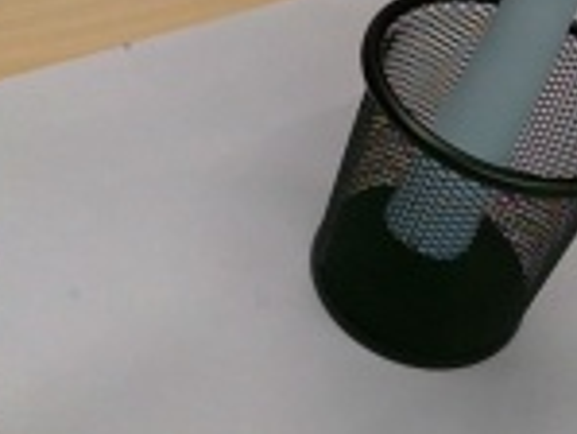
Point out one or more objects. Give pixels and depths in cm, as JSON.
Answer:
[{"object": "cup", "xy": [478, 203], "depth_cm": 22.9}, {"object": "brush handle", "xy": [489, 94], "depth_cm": 24.2}]

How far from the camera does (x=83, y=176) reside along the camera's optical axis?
1.063 feet

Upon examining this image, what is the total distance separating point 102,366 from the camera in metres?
0.272

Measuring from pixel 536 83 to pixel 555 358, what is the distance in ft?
0.374

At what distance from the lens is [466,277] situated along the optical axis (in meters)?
0.257

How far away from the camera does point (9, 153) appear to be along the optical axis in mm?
326

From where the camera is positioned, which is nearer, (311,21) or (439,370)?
(439,370)

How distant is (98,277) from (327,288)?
8.0 centimetres

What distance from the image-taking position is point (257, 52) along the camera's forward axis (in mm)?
391

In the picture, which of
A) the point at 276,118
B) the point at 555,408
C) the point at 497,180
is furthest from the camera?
the point at 276,118

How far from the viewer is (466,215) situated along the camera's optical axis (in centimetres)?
23.4

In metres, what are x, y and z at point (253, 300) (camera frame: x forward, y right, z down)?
(0.299, -0.012, 0.030)

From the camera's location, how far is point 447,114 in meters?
0.251

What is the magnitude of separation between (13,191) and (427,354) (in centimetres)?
16.1

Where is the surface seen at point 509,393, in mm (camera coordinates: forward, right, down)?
(291, 78, 62)

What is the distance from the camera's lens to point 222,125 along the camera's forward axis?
35.6 centimetres

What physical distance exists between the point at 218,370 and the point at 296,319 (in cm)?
3.5

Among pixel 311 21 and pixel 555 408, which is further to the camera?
pixel 311 21
